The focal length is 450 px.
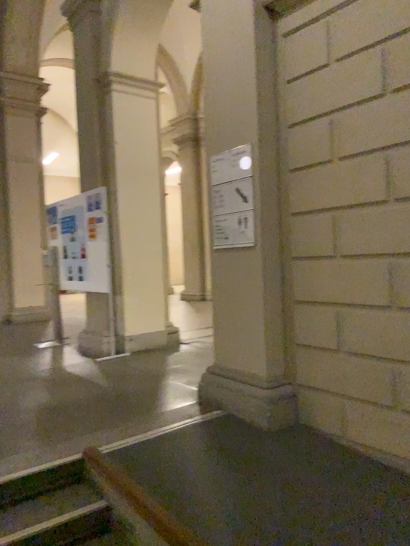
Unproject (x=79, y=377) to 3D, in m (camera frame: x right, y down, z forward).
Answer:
(-1.14, 1.01, 4.12)

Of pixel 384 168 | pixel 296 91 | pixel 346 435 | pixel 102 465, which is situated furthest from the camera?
pixel 296 91

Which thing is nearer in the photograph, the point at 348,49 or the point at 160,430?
the point at 348,49

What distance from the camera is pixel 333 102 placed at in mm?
2646

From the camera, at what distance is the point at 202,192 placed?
3527 millimetres

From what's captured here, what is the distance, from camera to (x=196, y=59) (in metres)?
3.29

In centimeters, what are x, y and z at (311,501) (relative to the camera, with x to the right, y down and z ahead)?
(50, 109, 212)

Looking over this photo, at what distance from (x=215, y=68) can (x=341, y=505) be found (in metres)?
2.80

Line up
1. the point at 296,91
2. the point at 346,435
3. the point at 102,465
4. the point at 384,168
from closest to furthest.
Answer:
the point at 102,465, the point at 384,168, the point at 346,435, the point at 296,91

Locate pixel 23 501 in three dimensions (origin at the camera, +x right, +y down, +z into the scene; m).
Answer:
(-0.91, 1.18, 2.28)

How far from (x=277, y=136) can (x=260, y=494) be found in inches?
83.9

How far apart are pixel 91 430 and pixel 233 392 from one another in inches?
37.5

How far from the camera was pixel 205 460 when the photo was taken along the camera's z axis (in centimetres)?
247

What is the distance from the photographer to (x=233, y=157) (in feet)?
10.1

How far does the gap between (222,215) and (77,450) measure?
5.67ft

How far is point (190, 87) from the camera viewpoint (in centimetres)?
328

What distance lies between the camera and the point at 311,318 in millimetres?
2861

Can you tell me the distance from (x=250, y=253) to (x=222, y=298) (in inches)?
14.5

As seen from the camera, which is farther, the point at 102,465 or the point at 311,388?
the point at 311,388

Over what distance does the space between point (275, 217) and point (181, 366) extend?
210 cm

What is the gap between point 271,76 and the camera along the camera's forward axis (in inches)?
119

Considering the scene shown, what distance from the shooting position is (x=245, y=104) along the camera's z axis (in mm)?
3037
